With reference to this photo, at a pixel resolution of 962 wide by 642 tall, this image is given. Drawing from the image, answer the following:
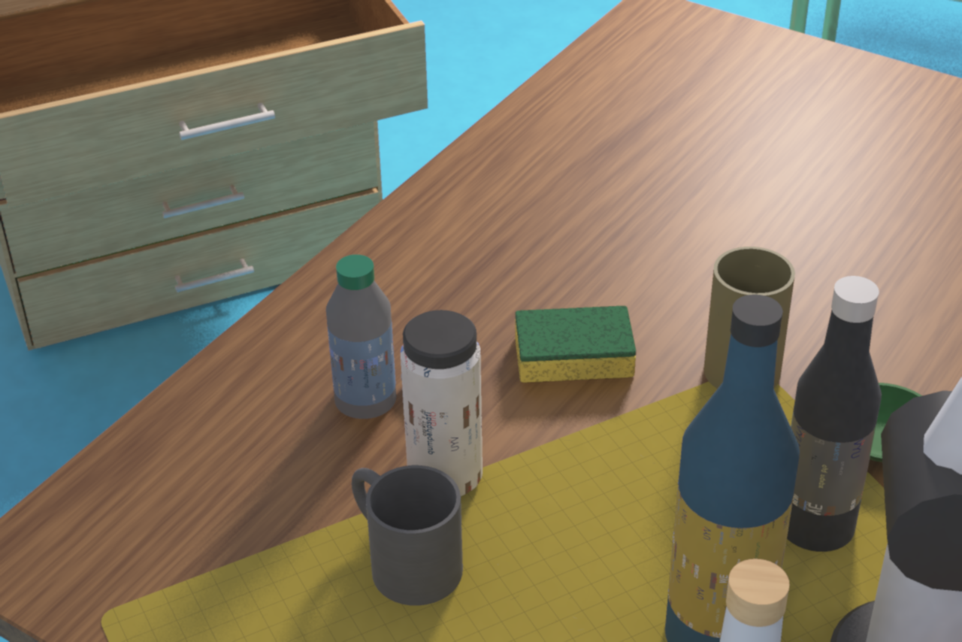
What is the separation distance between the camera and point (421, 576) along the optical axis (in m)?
1.16

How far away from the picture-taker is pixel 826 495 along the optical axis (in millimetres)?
1175

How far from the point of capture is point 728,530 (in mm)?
1033

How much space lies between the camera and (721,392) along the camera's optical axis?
1005mm

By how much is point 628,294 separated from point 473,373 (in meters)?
0.31

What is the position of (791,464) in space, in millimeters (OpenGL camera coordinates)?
(198, -92, -1018)

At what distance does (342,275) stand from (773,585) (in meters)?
0.55

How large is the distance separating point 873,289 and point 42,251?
1.71m

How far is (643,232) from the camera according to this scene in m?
1.53

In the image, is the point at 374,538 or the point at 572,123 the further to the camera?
the point at 572,123

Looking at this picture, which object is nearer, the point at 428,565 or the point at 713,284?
the point at 428,565

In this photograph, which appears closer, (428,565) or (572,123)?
(428,565)

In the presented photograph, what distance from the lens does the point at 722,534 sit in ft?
3.40

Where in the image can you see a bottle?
(836, 422)

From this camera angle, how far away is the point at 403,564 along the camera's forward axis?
115.1 centimetres

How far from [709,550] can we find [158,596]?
41.7 centimetres

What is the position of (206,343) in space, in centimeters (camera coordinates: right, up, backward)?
(-45.2, -3.8, -262.2)

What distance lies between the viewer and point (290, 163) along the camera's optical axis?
2591mm
